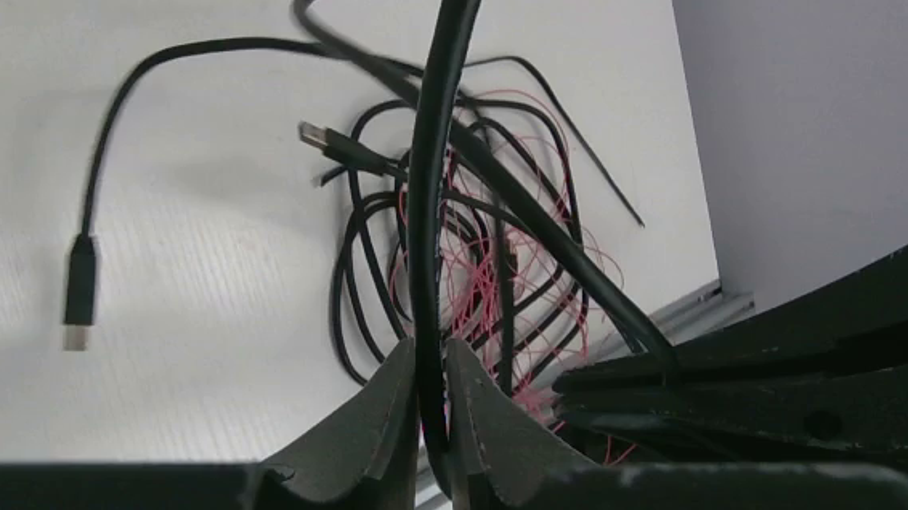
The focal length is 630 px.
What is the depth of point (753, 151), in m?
0.745
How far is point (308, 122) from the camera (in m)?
0.417
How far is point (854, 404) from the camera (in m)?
0.159
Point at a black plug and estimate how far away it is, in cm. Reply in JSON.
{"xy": [79, 297], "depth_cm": 32.5}
